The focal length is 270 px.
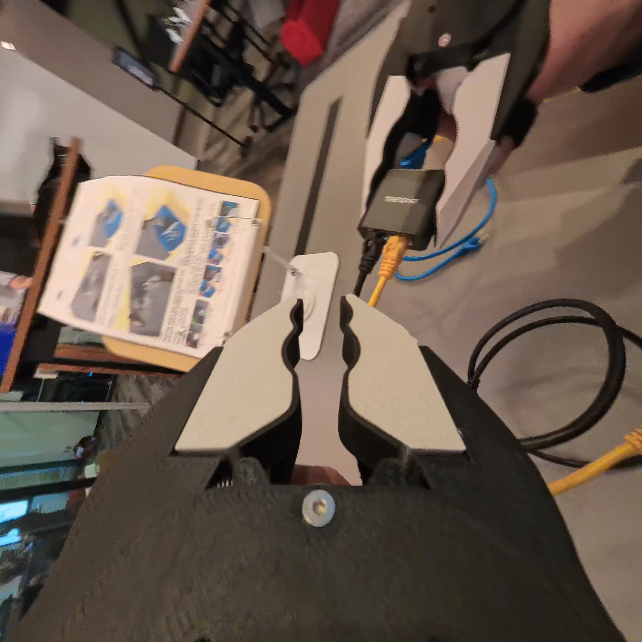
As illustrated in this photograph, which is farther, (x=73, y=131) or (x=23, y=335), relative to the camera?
(x=73, y=131)

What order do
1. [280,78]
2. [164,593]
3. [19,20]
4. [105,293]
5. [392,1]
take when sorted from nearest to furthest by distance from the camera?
[164,593]
[105,293]
[392,1]
[280,78]
[19,20]

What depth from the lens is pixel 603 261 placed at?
0.870ft

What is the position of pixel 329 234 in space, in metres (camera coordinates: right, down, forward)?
(0.018, -0.185, 0.579)

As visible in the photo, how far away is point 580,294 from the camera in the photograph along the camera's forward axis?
10.72 inches

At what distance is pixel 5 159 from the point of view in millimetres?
3047

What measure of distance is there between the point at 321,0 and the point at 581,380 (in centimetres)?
302.9

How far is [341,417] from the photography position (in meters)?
0.072

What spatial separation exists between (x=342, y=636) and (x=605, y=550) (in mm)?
342

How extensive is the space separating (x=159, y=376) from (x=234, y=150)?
3083 millimetres

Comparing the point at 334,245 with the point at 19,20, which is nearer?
the point at 334,245

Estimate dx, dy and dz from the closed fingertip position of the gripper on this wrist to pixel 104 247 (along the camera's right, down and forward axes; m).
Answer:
(-0.385, -0.120, 0.335)

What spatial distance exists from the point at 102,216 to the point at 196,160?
15.841ft

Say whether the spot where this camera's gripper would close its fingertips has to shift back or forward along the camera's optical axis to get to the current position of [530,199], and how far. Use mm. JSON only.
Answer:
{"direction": "forward", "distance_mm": 178}

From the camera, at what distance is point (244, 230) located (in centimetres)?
45.6

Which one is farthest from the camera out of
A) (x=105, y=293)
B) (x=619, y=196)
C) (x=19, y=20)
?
(x=19, y=20)

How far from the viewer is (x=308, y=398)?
0.528 metres

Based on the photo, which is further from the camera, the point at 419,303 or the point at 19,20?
the point at 19,20

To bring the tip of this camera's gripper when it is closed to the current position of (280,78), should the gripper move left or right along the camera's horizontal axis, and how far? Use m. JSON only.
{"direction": "left", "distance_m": 0.400}

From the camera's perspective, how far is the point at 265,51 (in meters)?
3.061

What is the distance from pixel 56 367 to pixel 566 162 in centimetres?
295.0

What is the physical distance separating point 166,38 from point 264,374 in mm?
3142

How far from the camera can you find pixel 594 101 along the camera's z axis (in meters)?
0.294

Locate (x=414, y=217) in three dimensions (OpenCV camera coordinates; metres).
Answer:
(0.063, -0.070, 0.181)

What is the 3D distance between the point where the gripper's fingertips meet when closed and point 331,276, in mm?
408

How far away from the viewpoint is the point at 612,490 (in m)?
0.233

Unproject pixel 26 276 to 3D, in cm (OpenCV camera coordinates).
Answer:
(-149.1, -22.8, 136.4)
